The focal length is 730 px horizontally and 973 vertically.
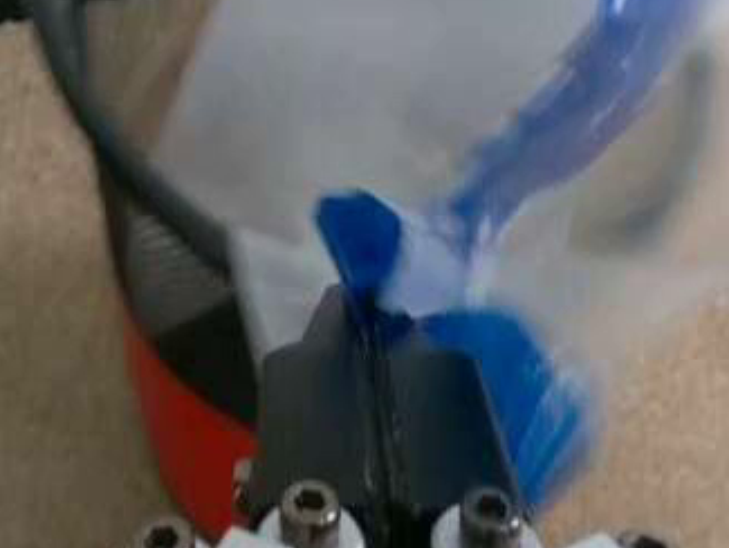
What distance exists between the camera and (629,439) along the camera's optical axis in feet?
1.650

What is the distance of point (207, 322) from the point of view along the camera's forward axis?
0.812 ft

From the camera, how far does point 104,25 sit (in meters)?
0.300

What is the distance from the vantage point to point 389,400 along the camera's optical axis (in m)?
0.113

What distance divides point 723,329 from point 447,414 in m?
0.515

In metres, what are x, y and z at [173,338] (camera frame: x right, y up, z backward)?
(-0.071, -0.018, -0.264)

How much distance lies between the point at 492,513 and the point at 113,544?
1.159 feet

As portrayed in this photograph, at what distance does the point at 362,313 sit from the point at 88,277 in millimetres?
374

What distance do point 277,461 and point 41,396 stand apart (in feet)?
1.210

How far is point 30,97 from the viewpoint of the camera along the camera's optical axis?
50.6 centimetres

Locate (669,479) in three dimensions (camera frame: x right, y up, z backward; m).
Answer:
(0.201, -0.103, -0.497)

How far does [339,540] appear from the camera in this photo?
9.1cm

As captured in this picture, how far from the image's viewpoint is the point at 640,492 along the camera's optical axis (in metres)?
0.488

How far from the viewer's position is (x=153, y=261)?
0.235 meters

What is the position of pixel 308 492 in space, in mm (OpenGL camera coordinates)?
(-7, -21, -92)

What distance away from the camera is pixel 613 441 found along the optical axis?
1.635 feet
